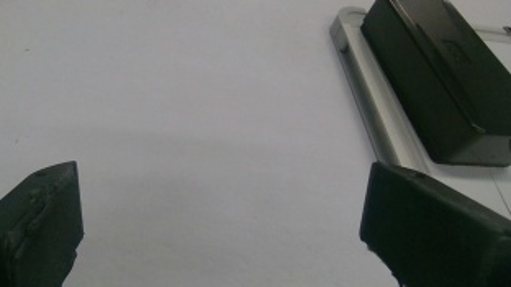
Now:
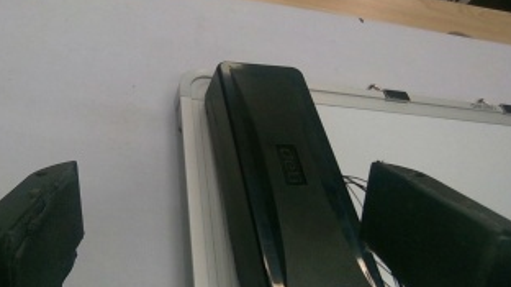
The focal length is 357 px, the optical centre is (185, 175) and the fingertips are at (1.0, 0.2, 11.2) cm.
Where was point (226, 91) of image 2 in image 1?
[393, 8]
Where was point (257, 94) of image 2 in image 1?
[419, 10]
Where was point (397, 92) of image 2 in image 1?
out of view
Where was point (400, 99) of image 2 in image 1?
out of view
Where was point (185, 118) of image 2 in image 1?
[351, 37]
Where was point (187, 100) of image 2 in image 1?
[348, 26]
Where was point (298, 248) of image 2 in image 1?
[482, 99]
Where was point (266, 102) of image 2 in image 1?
[427, 15]
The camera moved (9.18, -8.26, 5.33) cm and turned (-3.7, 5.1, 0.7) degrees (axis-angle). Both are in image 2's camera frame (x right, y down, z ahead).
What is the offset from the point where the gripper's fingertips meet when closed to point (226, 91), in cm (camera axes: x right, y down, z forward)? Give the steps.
Same point in image 1: (393, 8)
Lens distortion: small
With the camera's turn undone = (393, 8) rotated by (3.7, -5.1, -0.7) degrees = (356, -15)
Parallax in x = 356 - 226 = 130 px
Pixels from centre = 356 - 185 = 171 px
Depth = (focal length * move right - pixels from centre * move ahead) / parallax = (357 * 9.18 - 171 * 5.33) / 130 = (3277.26 - 911.43) / 130 = 2365.83 / 130 = 18.2 cm
Right of the camera = (x - centre x) * depth / focal length = (226 - 185) * 18.2 / 357 = 2.1 cm
Down from the camera = (y - centre y) * depth / focal length = (91 - 175) * 18.2 / 357 = -4.3 cm
Offset = (right, down, depth) - fingertips = (2.1, -4.3, 18.2) - (1.0, 0.2, 11.2) = (1.1, -4.5, 7.0) cm
Would the fingertips close on that exact spot? no
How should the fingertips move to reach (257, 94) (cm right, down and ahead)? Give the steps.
Same point in image 1: (419, 10)
Lens distortion: small
With the camera's turn undone = (419, 10) rotated by (3.7, -5.1, -0.7) degrees = (380, -12)
Parallax in x = 380 - 257 = 123 px
Pixels from centre = 380 - 185 = 195 px
Depth = (focal length * move right - pixels from centre * move ahead) / parallax = (357 * 9.18 - 195 * 5.33) / 123 = (3277.26 - 1039.35) / 123 = 2237.91 / 123 = 18.2 cm
Right of the camera = (x - centre x) * depth / focal length = (257 - 185) * 18.2 / 357 = 3.7 cm
Down from the camera = (y - centre y) * depth / focal length = (94 - 175) * 18.2 / 357 = -4.1 cm
Offset = (right, down, depth) - fingertips = (3.7, -4.1, 18.2) - (1.0, 0.2, 11.2) = (2.7, -4.3, 7.0) cm
Would the fingertips close on that exact spot? no
